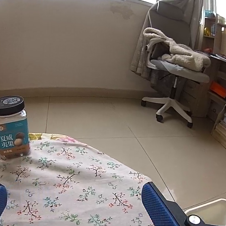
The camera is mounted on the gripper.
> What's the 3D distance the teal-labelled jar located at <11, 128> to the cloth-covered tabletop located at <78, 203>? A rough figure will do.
~247 mm
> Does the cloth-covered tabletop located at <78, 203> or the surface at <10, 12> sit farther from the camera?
The surface at <10, 12>, it's more distant.
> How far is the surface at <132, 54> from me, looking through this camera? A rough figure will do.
Somewhere near 1655 mm.
